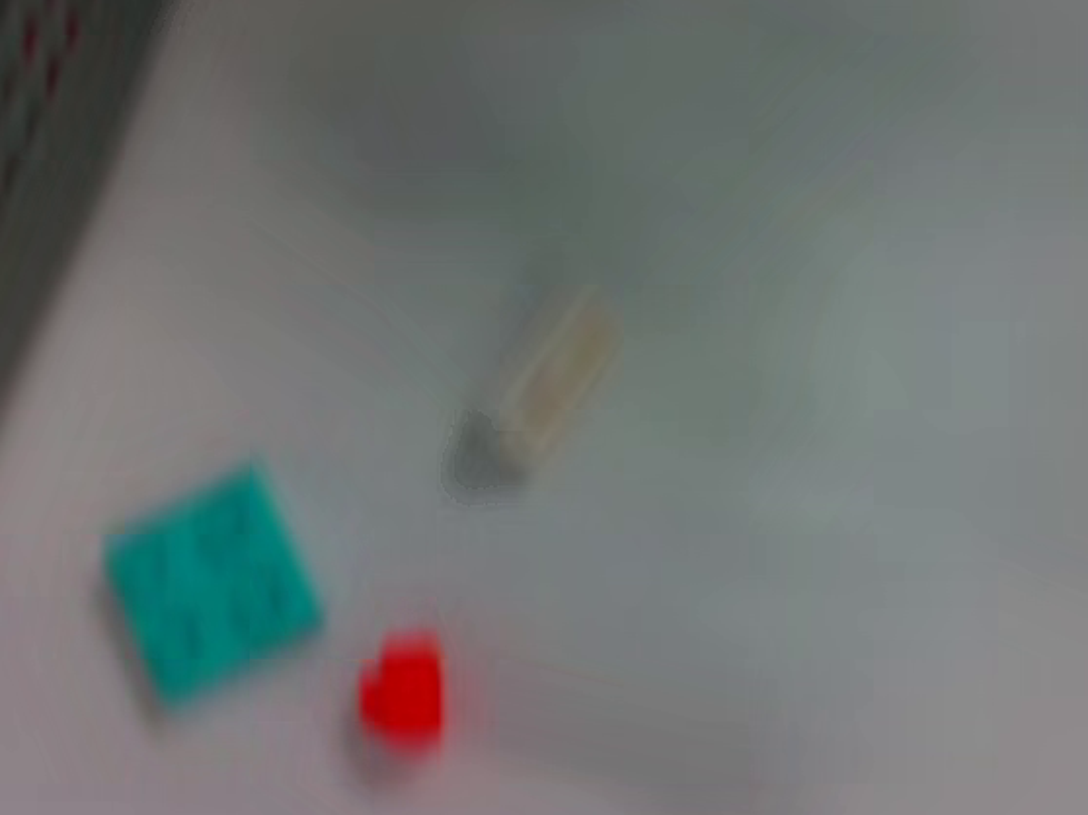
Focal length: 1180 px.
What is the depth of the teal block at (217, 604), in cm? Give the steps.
Real size ≈ 3.6 cm
Edge pixels: (168, 508), (249, 666)
Size in the image = √((249 - 168)² + (666 - 508)²) = 178 px
Depth = focal length × real size / size in the image = 1180 × 3.6 / 178 = 23.9 cm
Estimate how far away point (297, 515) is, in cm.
24.5
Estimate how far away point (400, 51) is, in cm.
28.1
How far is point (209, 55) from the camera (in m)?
0.278
